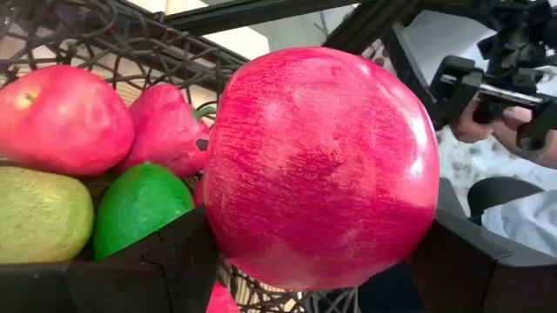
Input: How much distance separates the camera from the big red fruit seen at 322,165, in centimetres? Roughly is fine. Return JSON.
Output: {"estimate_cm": 7}
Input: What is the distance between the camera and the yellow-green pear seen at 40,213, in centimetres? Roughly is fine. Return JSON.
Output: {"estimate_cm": 14}
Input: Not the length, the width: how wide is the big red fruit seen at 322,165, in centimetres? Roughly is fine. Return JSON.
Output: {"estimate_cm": 7}
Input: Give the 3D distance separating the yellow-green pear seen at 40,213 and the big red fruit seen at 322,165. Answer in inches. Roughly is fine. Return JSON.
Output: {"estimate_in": 6}
